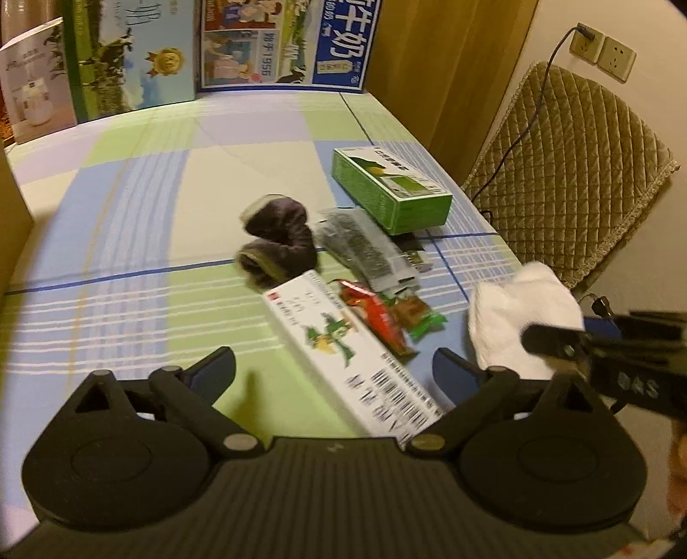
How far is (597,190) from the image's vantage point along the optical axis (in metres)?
0.471

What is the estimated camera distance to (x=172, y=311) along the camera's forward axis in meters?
0.195

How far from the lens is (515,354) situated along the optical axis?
0.168 meters

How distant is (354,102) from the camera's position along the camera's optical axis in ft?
1.551

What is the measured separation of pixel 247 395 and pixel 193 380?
3.16 inches

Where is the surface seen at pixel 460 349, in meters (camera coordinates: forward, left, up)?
(0.212, -0.089, -0.055)

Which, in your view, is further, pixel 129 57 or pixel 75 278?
pixel 129 57

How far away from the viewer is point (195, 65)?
0.374 meters

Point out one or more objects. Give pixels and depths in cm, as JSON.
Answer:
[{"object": "grey foil sachet", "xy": [365, 250], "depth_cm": 22.8}, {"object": "green snack packet", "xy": [421, 318], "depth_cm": 20.9}, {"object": "red snack packet", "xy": [378, 310], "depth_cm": 18.9}, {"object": "long white box", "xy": [344, 344], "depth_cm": 17.3}, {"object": "green box", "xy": [391, 189], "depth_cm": 23.9}, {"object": "dark rolled sock", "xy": [279, 245], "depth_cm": 20.5}]

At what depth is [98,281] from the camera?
0.196 meters

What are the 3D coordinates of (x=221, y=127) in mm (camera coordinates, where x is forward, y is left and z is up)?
(358, 144, 182)

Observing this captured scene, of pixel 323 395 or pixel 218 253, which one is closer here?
pixel 323 395

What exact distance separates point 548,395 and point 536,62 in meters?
0.828

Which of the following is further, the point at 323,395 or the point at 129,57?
the point at 129,57

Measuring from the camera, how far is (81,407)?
2.45 inches

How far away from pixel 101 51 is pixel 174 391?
1.602 ft

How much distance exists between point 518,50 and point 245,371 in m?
0.935

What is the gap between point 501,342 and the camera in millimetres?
175
